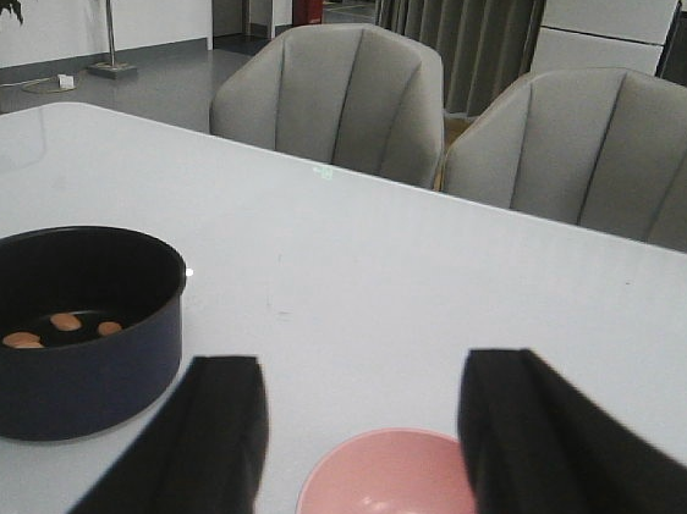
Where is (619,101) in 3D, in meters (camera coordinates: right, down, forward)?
(0.470, -0.265, 1.008)

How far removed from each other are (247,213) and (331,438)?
0.388 metres

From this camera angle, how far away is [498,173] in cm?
104.8

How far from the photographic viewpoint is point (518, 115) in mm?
1036

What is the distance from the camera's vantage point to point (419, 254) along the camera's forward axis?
0.701m

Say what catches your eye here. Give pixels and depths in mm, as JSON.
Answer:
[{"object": "ham", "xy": [67, 320], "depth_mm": 516}, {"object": "salmon-pink bowl", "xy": [389, 491], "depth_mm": 389}]

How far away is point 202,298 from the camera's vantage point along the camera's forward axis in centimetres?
58.4

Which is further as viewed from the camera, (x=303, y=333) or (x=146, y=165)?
(x=146, y=165)

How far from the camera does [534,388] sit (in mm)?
102

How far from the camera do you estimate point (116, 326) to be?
1.714ft

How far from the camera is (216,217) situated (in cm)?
74.0

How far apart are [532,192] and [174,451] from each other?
105.2 cm

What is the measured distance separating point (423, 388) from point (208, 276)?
0.254 metres

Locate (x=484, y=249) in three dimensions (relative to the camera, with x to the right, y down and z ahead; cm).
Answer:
(17.2, -0.9, 72.6)

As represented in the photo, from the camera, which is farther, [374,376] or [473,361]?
[374,376]

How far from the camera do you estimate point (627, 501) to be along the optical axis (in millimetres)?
73

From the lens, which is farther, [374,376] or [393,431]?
[374,376]

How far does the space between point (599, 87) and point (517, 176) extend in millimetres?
202
